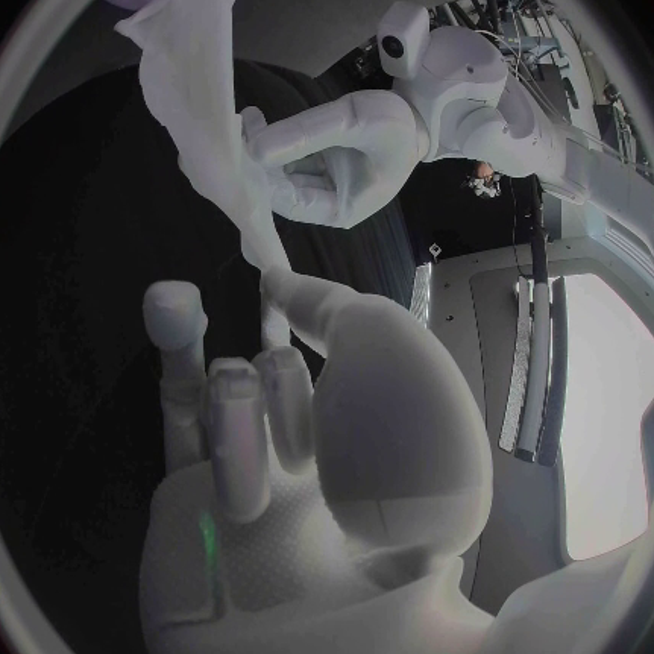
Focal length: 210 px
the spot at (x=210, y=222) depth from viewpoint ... 52.9 centimeters
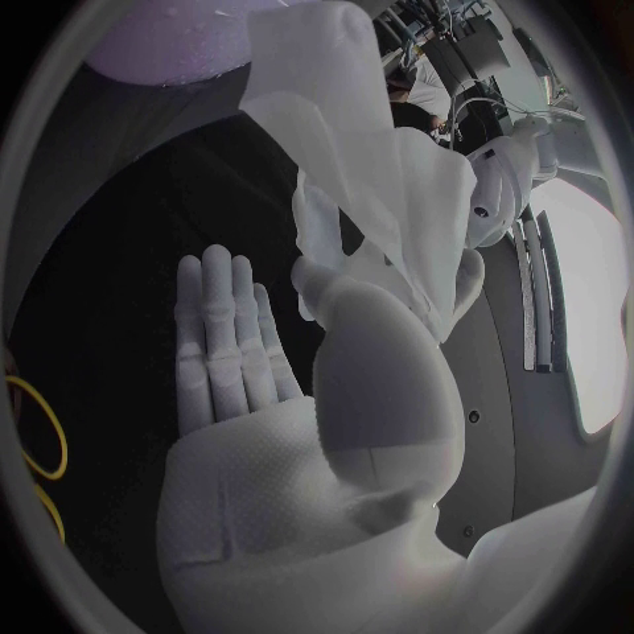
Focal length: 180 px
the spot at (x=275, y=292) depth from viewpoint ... 64.9 centimeters
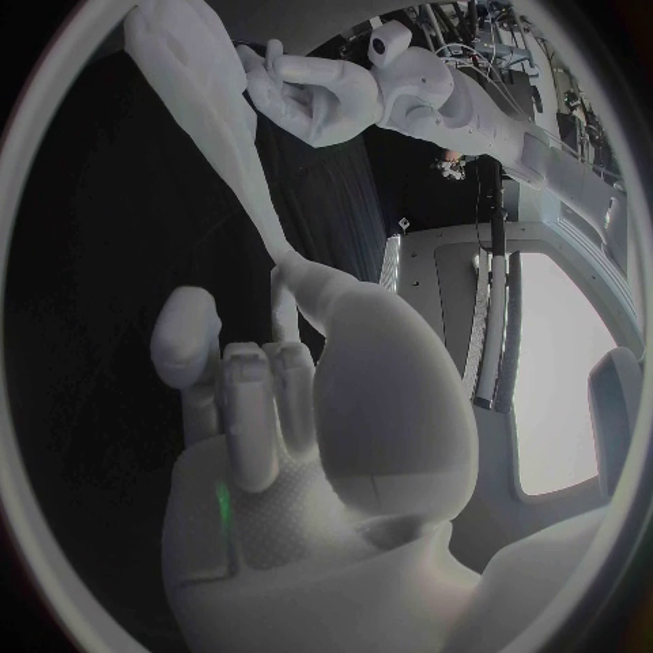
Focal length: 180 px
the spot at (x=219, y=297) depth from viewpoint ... 56.9 centimeters
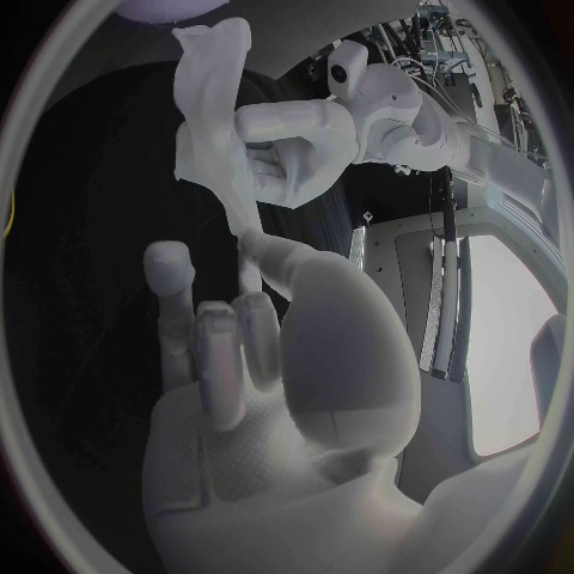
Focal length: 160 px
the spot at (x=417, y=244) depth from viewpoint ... 167.3 centimeters
